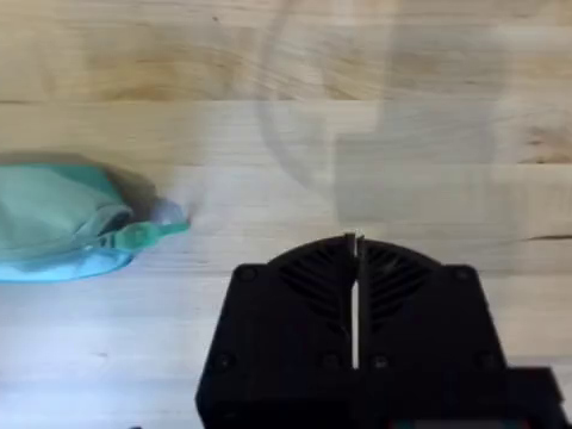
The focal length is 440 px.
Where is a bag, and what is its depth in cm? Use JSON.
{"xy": [50, 230], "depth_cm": 25.5}
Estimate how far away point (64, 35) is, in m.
0.28
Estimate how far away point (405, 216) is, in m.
0.33
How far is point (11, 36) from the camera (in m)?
0.28
